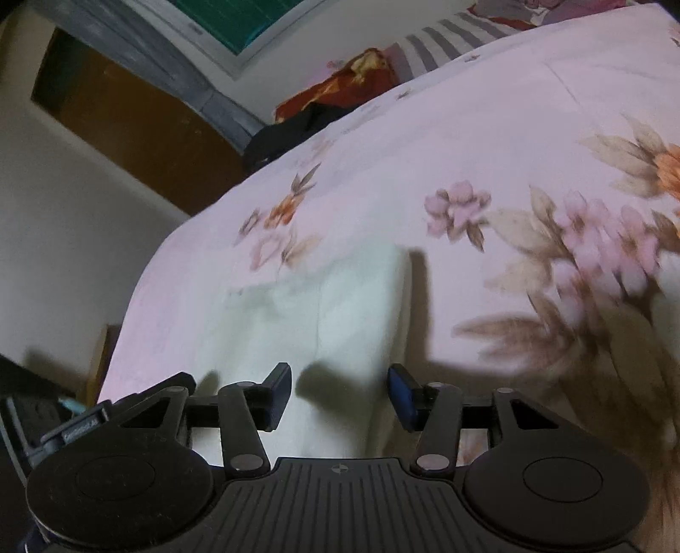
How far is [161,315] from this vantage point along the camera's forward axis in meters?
0.382

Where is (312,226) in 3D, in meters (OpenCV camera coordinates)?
(-0.023, -0.055, 0.252)

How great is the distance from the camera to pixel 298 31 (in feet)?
4.057

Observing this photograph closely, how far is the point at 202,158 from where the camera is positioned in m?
1.827

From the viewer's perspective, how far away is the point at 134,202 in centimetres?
200.3

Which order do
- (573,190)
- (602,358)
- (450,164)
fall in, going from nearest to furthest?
(602,358) < (573,190) < (450,164)

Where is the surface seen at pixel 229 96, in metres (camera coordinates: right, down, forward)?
(-0.658, -1.173, 1.529)

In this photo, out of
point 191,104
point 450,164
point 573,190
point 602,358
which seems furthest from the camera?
point 191,104

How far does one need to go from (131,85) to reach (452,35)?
5.965ft

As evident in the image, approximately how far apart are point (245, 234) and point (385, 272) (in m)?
0.218

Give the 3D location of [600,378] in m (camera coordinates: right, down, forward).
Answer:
(0.103, 0.034, 0.090)

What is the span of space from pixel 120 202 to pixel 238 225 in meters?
2.281

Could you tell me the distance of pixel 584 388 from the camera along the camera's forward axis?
93 mm

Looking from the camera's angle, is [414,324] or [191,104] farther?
[191,104]

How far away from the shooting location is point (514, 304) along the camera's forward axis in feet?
0.411

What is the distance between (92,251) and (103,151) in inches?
30.04

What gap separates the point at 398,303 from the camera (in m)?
0.150

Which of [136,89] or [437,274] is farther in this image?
[136,89]

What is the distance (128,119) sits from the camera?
150.3 cm

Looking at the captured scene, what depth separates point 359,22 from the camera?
1.182 metres

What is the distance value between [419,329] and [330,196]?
15.5 centimetres

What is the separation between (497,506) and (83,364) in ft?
7.554

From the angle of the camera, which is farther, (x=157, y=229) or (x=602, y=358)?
(x=157, y=229)
